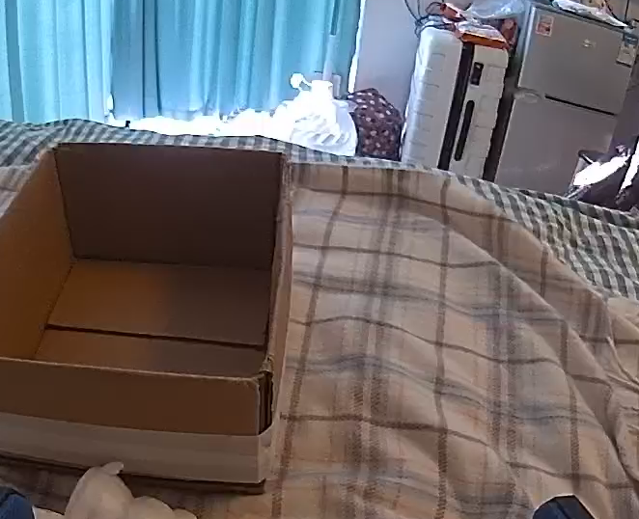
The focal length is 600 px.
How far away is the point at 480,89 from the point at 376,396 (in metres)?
1.639

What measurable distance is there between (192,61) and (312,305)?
212.3 cm

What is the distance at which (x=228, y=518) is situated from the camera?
0.318 metres

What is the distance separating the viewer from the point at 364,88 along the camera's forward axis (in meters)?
2.295

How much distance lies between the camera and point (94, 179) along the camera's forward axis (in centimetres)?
44.3

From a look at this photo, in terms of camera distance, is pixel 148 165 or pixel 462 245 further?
pixel 462 245

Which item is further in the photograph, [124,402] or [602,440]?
[602,440]

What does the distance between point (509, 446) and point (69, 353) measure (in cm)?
31.7

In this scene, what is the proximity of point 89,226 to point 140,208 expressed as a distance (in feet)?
0.166

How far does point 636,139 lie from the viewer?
50.08 inches

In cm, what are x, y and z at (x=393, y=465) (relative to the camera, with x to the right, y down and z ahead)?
(4.6, 12.5, 34.9)

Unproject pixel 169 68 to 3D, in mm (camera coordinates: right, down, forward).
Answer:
(-614, -812, 2356)

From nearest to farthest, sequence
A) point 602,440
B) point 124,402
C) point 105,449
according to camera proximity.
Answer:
point 124,402 < point 105,449 < point 602,440

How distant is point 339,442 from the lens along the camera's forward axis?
1.194ft

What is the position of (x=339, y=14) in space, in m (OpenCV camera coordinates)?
(0.086, -0.970, 2.222)

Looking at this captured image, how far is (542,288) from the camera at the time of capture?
0.490 metres

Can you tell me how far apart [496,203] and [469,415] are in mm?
327

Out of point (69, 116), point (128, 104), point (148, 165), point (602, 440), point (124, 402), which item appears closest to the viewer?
point (124, 402)

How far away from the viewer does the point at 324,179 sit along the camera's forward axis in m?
0.598

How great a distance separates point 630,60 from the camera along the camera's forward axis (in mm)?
1744

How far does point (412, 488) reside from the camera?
0.335 metres

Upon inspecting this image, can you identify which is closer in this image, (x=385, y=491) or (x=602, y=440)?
(x=385, y=491)

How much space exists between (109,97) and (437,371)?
7.345 ft
